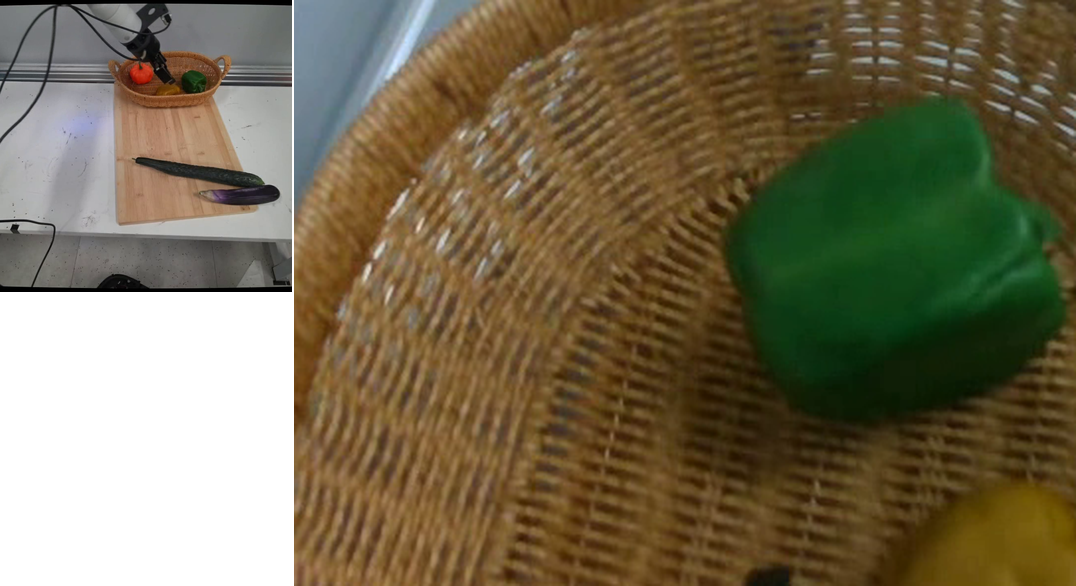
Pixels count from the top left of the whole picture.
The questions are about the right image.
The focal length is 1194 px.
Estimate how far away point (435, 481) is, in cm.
34.8
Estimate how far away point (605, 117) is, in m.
0.37
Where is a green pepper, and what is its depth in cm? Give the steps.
Location: (892, 282)
Edge pixels: (749, 329), (1043, 207)
Size in pixels = √((1043 − 749)² + (329 − 207)²) = 318 px
Actual size ≈ 7.9 cm
Distance = focal length × actual size / size in pixels = 1194 × 7.9 / 318 = 29.7 cm
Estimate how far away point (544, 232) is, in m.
0.37
